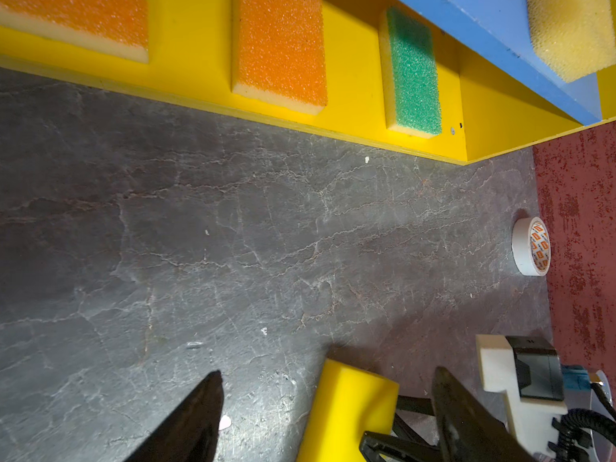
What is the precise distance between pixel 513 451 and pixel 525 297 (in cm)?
50.1

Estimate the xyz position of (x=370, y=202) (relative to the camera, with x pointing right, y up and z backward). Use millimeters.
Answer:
(65, 27, -274)

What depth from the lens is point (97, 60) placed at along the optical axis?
0.533ft

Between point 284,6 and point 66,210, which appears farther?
point 284,6

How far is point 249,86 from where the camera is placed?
0.190m

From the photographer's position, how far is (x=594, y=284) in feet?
1.555

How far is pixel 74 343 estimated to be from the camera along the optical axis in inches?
6.18

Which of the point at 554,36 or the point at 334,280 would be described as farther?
the point at 334,280

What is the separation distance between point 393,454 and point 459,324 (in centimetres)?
19.7

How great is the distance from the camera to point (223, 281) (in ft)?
0.648

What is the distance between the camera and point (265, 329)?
0.210 meters

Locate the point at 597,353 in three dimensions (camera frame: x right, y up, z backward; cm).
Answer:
(54.7, -21.6, -47.1)

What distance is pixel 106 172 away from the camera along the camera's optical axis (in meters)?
0.170

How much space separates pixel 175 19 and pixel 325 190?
15.4cm

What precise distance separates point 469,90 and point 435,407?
1.282 feet

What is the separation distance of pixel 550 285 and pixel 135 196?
72.5cm

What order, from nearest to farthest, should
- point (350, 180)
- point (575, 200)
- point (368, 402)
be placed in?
point (368, 402)
point (350, 180)
point (575, 200)

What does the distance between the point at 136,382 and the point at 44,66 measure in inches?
6.69

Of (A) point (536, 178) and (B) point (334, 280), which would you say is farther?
(A) point (536, 178)

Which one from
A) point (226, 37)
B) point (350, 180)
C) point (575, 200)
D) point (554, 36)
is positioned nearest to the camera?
point (554, 36)

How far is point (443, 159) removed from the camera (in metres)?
0.340

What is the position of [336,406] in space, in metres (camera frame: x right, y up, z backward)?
(0.023, -0.126, -0.208)

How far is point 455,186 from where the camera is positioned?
35.6 centimetres
